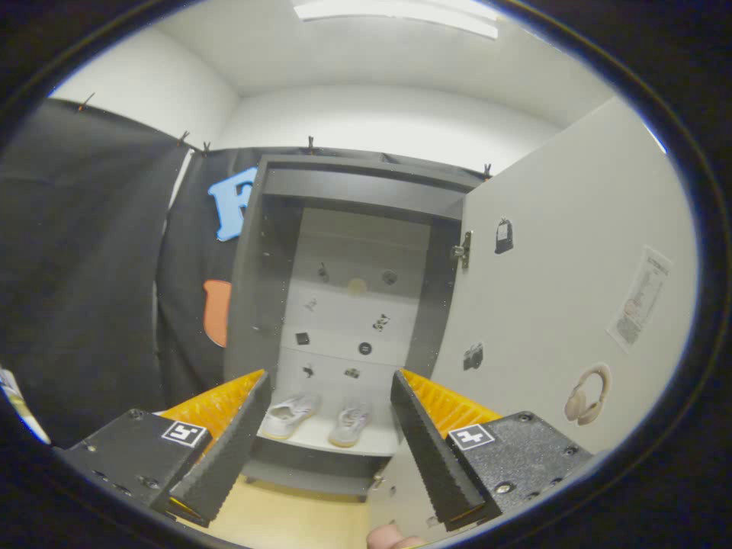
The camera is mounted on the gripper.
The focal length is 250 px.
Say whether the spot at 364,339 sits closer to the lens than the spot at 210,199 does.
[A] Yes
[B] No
A
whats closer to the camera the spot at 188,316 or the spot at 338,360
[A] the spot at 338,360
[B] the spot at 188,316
A
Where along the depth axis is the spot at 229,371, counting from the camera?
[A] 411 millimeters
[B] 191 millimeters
A
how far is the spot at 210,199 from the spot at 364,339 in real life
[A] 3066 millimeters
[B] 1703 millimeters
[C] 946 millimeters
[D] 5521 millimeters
C
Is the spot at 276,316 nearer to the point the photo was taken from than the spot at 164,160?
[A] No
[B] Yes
B
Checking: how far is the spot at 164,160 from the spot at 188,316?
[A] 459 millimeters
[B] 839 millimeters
B
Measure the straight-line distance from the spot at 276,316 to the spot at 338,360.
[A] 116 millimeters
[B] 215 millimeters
B
